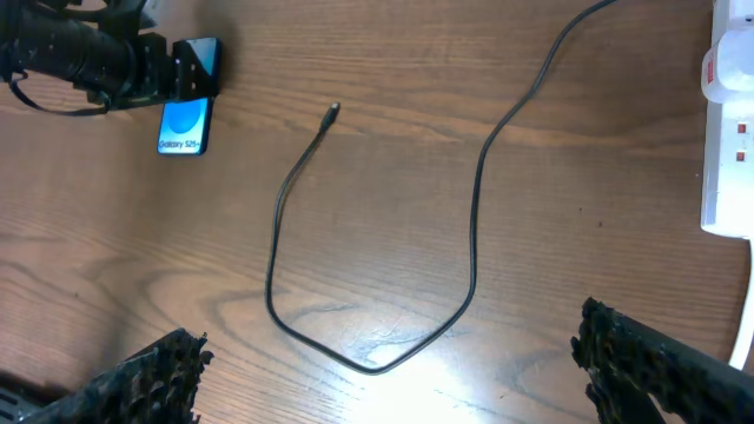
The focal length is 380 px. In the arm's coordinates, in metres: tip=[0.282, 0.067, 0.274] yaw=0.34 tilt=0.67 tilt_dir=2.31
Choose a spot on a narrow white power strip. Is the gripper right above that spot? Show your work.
Narrow white power strip: at (728, 147)
Spot straight below the gripper: (462, 300)
Error right in the picture ≈ 0.207 m
Error up in the picture ≈ 0.121 m
Picture right, in the arm's axes = (cos(yaw), sin(yaw)) = (cos(0.34), sin(0.34)) = (0.943, 0.333)
Picture up, in the arm's axes = (-sin(yaw), cos(yaw)) = (-0.333, 0.943)
Move = error right · picture right + error up · picture up = 0.207 · (0.943, 0.333) + 0.121 · (-0.333, 0.943) = (0.155, 0.183) m
New position = tip + move = (0.282, 0.067) + (0.155, 0.183) = (0.437, 0.250) m
Length of the move = √(0.155² + 0.183²) = 0.240 m
Lined up (within 0.02 m)? 0.240 ≥ 0.02, so no
